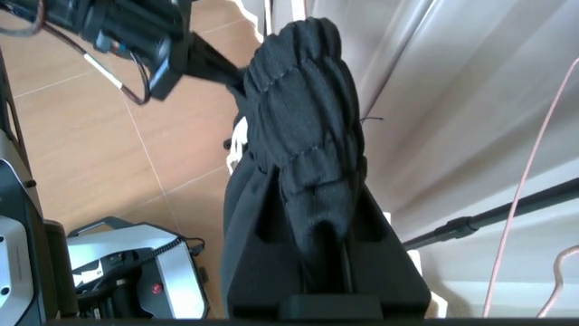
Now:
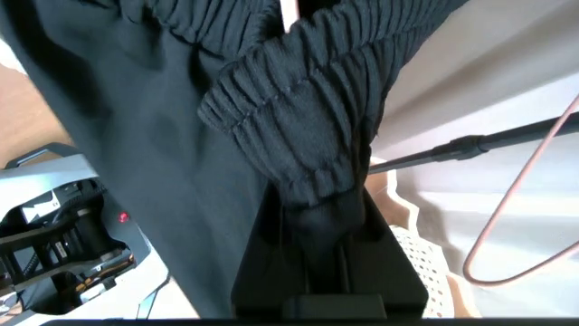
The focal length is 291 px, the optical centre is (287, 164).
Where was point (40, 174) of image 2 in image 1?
[93, 244]
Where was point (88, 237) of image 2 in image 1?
[121, 307]
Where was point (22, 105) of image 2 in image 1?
[88, 185]
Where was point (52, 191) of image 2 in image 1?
[99, 260]
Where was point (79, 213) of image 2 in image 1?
[117, 282]
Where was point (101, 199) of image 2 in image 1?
[140, 271]
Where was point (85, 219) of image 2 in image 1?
[122, 289]
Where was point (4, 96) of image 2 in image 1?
[76, 177]
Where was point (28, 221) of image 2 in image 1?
[74, 286]
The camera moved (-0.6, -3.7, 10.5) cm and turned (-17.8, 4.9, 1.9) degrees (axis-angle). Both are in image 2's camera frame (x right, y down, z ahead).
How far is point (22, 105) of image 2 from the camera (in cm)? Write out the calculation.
Match in image 1: (88, 185)
Lens distortion: too large to triangulate
Estimated depth ≈ 104.5 cm
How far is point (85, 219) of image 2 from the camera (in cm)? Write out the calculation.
Match in image 1: (122, 289)
Lens distortion: small
Without the rotation = (122, 289) rotated by (17.8, -4.9, -1.9) degrees = (106, 201)
Disparity in x = 106 - 85 = 21 px
Pixels from centre = 106 - 287 = -181 px
Depth = (focal length · move right - pixels from centre · move ahead) / disparity = (291 · (-0.6) - (-181) · 10.5) / 21 = (-174.6 - (-1900.5)) / 21 = 1725.9 / 21 = 82.2 cm
